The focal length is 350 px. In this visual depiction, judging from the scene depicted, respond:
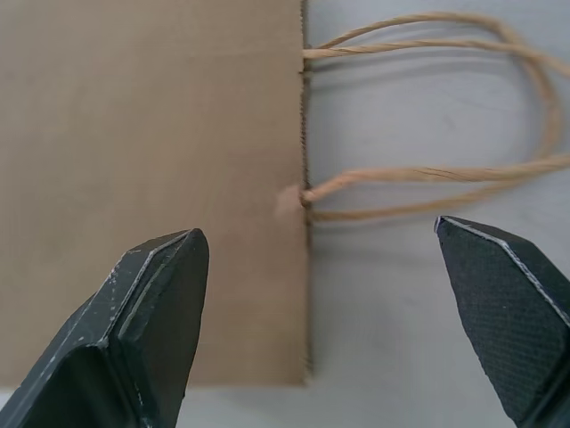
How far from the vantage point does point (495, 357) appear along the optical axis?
7.5 cm

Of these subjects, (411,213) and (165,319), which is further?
(411,213)

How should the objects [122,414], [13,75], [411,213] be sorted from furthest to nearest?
[13,75], [411,213], [122,414]

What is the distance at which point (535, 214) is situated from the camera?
4.67 inches

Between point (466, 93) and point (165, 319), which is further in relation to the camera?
point (466, 93)

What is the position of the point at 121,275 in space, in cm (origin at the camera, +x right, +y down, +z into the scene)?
(-3.1, 1.2, 6.7)

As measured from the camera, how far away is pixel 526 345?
0.212 ft

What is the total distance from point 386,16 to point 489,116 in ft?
0.227

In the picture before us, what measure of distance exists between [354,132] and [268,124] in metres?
0.038

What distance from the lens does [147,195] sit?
0.144 meters

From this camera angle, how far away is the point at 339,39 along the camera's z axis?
17.0 centimetres

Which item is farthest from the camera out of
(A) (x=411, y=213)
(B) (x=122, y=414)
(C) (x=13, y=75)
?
(C) (x=13, y=75)

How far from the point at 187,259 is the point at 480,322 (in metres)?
0.069

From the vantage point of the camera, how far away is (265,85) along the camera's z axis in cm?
15.8

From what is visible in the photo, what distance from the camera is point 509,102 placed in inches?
5.29

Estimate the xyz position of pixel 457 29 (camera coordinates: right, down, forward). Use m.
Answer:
(0.074, -0.079, 0.150)

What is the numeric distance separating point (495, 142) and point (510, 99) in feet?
0.062

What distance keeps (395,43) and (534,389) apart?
0.144m

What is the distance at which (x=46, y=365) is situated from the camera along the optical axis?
0.171 feet

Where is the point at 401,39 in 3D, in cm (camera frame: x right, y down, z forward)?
(5.3, -7.9, 15.8)

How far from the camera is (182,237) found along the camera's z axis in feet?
0.274

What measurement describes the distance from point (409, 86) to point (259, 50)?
7.0 cm
